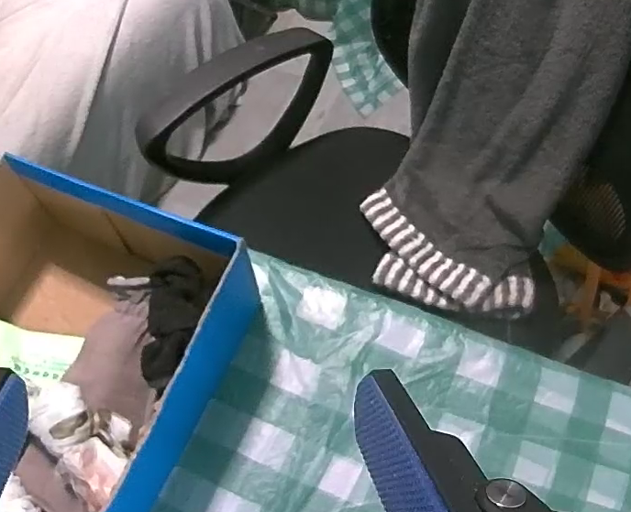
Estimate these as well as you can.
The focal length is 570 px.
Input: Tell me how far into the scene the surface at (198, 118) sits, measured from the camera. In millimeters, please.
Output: In this image, the depth of the surface at (198, 118) is roughly 1319 millimeters.
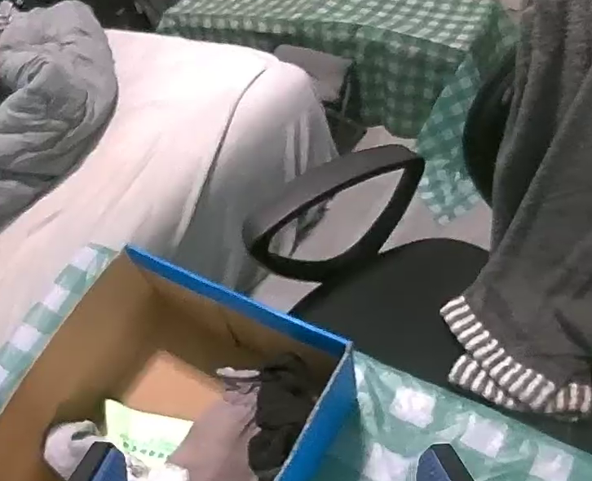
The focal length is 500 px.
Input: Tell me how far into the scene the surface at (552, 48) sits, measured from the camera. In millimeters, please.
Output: In this image, the depth of the surface at (552, 48) is roughly 507 millimeters.
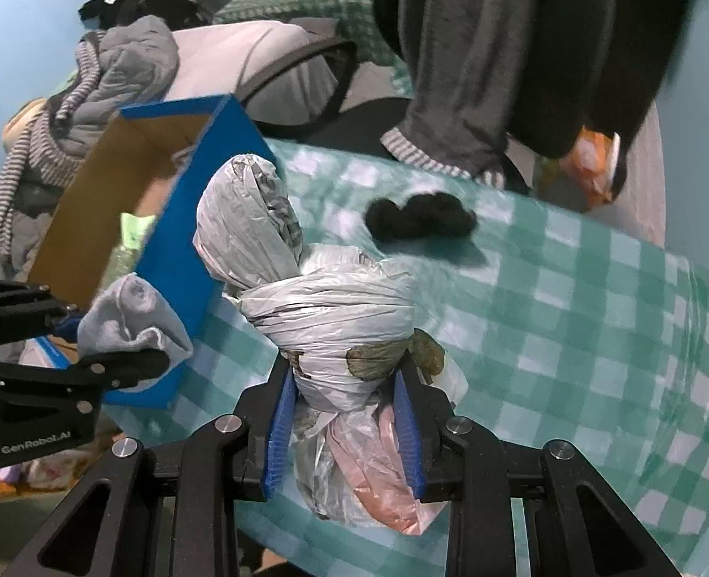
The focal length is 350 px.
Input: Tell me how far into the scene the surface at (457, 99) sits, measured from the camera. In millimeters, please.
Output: In this image, the depth of the surface at (457, 99) is roughly 518 millimeters.
